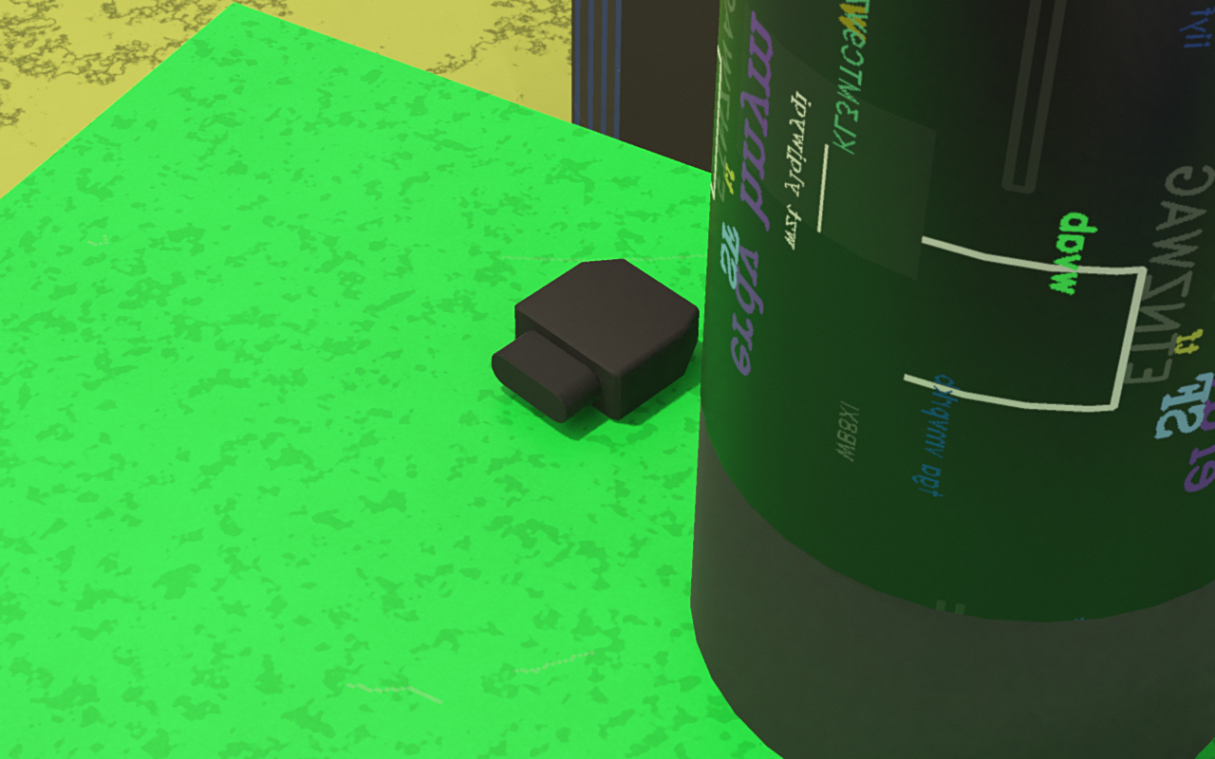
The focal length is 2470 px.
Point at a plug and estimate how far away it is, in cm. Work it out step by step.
Location: (598, 341)
Opposite edges: (525, 298), (663, 388)
Apparent size = √((663 - 525)² + (388 - 298)²) = 165 px
Physical size ≈ 2.5 cm
Distance from the camera = focal length × physical size / apparent size = 2470 × 2.5 / 165 = 37.4 cm
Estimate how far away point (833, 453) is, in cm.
27.8
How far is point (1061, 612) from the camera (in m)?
0.283
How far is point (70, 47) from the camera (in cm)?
201.6
